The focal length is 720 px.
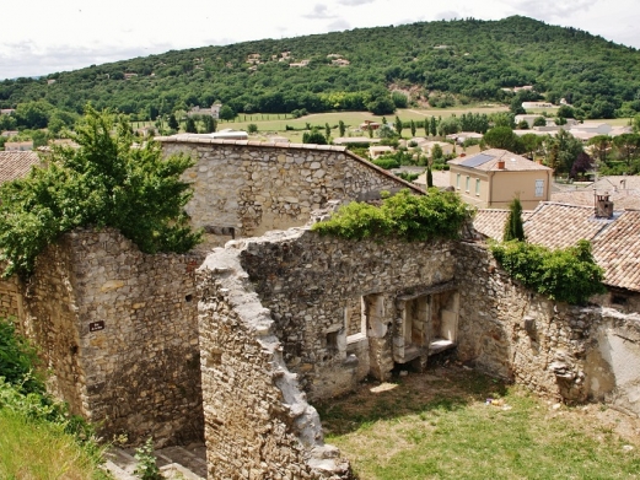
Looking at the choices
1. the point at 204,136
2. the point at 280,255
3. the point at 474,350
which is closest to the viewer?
the point at 280,255

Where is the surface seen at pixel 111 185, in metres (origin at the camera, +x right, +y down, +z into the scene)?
(-3.37, -0.87, 11.52)

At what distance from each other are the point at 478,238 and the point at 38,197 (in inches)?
308

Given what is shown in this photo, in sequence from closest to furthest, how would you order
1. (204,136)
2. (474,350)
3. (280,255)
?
(280,255)
(474,350)
(204,136)

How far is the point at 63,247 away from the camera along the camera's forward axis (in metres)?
11.2

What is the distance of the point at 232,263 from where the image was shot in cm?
1023

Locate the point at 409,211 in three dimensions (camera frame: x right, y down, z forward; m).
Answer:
(1.55, -0.49, 12.57)

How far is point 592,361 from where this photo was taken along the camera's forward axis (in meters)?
11.8

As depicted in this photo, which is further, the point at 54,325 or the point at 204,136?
the point at 204,136

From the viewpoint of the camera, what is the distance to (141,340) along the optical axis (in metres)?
12.0

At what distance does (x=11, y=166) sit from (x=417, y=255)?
72.6ft

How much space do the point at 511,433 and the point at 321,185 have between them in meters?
5.61

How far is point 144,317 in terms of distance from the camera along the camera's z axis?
470 inches

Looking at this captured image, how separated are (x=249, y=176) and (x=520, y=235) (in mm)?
10587

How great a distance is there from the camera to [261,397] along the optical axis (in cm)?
920

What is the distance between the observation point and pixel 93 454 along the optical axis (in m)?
6.54

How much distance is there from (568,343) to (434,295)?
2714 mm

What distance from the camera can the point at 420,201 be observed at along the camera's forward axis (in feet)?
42.1

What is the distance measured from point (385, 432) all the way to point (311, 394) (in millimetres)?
1469

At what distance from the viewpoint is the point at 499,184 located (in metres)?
57.1

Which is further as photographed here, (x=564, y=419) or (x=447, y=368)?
(x=447, y=368)

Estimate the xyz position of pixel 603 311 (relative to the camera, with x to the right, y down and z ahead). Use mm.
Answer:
(4553, 1144, 11712)
